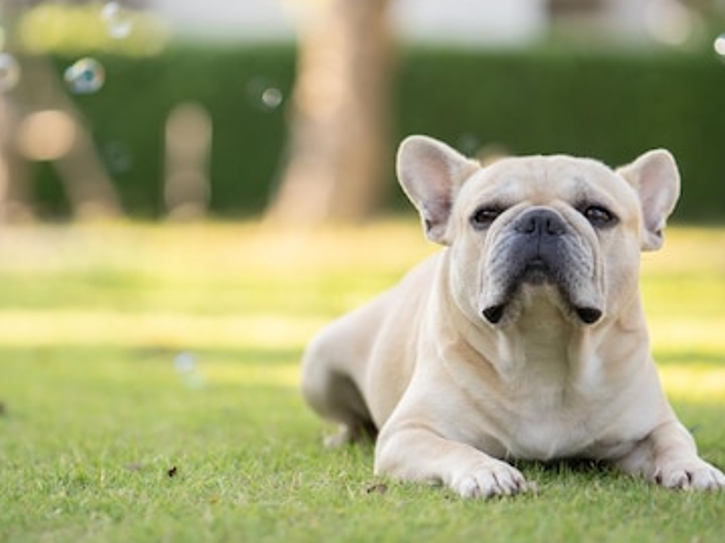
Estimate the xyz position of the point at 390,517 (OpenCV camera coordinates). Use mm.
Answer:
(74, 642, 4005)

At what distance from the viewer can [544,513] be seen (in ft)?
13.3

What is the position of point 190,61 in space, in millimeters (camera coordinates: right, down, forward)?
(-2212, -2707, 19781)

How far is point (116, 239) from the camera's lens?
16383 mm

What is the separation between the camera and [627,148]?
20.8 metres

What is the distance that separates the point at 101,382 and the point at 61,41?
1272 cm

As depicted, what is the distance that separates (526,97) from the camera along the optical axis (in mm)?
20592

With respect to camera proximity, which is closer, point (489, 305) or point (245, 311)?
point (489, 305)

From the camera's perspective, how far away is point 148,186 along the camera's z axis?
1992 centimetres

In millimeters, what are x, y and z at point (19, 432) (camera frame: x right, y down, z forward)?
(-1312, 617, 5823)

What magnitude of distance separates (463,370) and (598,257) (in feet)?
1.86

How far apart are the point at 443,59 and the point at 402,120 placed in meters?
0.96

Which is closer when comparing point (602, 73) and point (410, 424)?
point (410, 424)

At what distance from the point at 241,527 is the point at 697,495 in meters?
1.31

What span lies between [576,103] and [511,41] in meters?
1.35

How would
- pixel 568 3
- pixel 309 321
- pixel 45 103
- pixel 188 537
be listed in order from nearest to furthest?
pixel 188 537
pixel 309 321
pixel 45 103
pixel 568 3

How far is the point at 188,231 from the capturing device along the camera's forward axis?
17.6m

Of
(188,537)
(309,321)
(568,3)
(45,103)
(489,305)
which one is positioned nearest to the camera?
(188,537)

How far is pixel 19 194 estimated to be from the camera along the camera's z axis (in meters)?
17.6

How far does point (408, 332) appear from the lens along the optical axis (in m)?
5.42

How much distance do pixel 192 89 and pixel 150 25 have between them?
146 centimetres

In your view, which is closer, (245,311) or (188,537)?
(188,537)

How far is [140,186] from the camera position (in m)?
19.9
